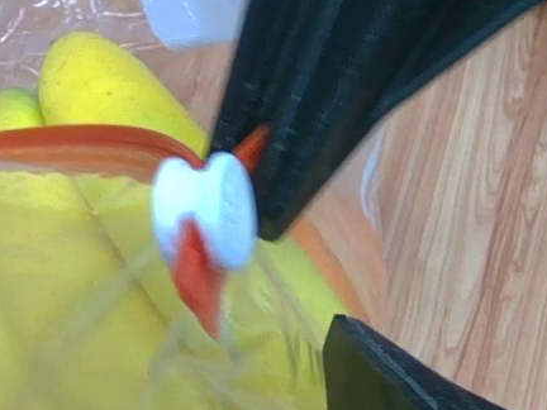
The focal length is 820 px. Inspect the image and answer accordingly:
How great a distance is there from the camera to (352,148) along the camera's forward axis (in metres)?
0.13

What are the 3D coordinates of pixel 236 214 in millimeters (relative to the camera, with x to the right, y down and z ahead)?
(-5, 1, 108)

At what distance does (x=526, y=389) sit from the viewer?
0.40m

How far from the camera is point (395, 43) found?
0.376 ft

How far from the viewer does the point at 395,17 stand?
0.365 ft

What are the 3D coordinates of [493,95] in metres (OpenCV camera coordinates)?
(0.122, -0.061, 0.493)

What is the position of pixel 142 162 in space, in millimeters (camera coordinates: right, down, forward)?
(-23, -7, 143)

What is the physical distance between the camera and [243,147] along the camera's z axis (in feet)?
0.40

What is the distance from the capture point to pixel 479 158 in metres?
0.47

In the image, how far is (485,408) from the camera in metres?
0.11

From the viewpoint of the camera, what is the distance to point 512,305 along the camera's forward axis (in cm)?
42.0

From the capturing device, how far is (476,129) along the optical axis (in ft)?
1.57
